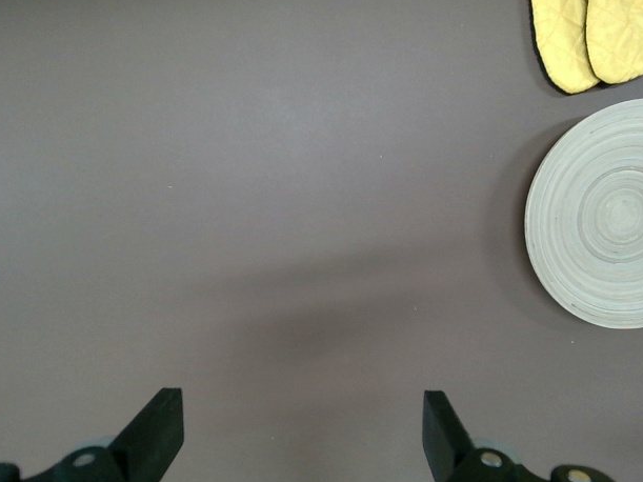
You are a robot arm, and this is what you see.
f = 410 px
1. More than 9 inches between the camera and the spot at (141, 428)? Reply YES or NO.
NO
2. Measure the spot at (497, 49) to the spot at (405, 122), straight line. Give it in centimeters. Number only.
14.6
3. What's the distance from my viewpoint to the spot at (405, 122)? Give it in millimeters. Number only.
526
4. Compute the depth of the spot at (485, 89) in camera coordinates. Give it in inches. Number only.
20.4
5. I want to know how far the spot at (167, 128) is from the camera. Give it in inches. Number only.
20.7
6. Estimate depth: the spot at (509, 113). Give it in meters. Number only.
0.524
